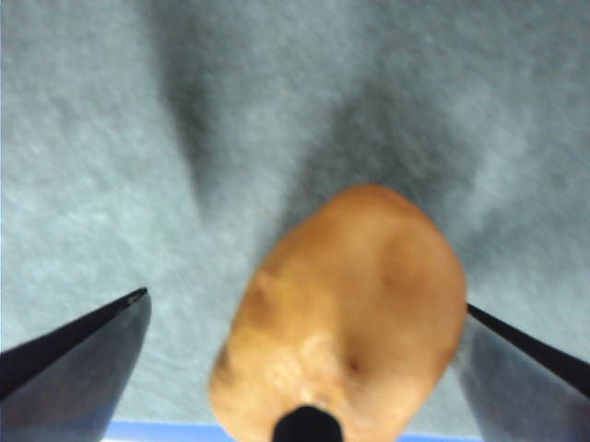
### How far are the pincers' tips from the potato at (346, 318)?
Approx. 4.2cm

